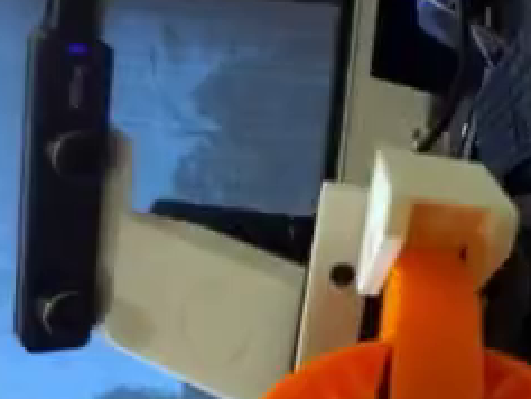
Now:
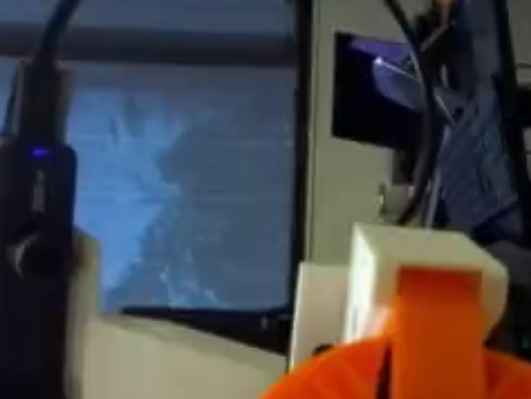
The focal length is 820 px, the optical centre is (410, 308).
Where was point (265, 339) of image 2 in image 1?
[291, 248]
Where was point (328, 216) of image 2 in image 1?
[359, 153]
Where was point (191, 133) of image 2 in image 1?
[230, 65]
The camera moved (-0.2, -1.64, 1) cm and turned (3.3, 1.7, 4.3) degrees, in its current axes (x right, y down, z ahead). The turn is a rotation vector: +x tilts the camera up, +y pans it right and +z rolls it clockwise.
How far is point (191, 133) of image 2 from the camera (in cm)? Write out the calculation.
In image 1: (230, 65)
Lens distortion: small
Without the rotation = (230, 65) rotated by (-3.3, -1.7, -4.3) degrees = (191, 129)
Disparity in y = 129 - 133 = -4 px, too small to triangulate
Depth ≈ 229.0 cm
